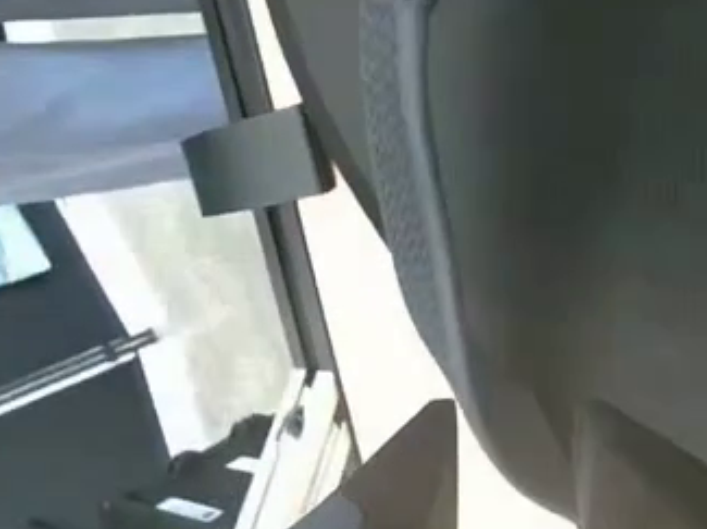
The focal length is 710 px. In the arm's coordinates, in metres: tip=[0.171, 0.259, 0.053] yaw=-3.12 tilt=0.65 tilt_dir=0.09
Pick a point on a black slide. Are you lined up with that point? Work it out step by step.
Black slide: at (681, 231)
Spot straight below the gripper: (643, 325)
Gap right in the image ≈ 0.003 m
Gap up in the image ≈ 0.018 m
Image right, in the arm's axes = (cos(yaw), sin(yaw)) = (cos(-3.12), sin(-3.12)) = (-1.000, -0.022)
Image up, in the arm's axes = (-sin(yaw), cos(yaw)) = (0.022, -1.000)
Move = gap right · image right + gap up · image up = 0.003 · (-1.000, -0.022) + 0.018 · (0.022, -1.000) = (-0.003, -0.018) m
Goal = tip + move = (0.171, 0.259) + (-0.003, -0.018) = (0.168, 0.241) m
Length of the move = √((-0.003)² + (-0.018)²) = 0.018 m
Lined up (within 0.02 m)? 0.018 < 0.02, so yes
